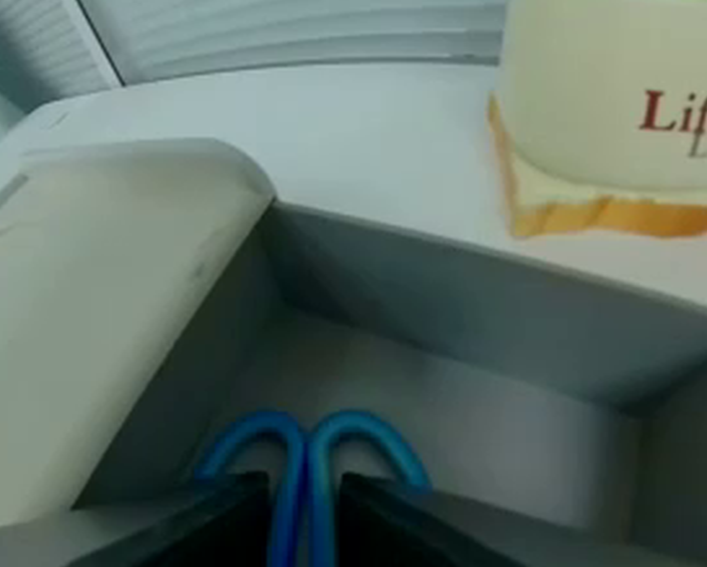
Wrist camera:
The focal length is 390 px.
closer one? the surface at 589,55 / the surface at 37,265
Reply in plain English. In this photo, of the surface at 589,55 and the surface at 37,265, the one closer to the camera is the surface at 37,265.
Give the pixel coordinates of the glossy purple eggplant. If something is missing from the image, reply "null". null
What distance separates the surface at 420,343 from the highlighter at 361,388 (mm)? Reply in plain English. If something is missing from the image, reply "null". null
What's the distance to the open grey container at 529,327 from the camera position (mm)? Reply in plain English. If something is missing from the image, reply "null". The open grey container at 529,327 has a depth from the camera of 99 mm.
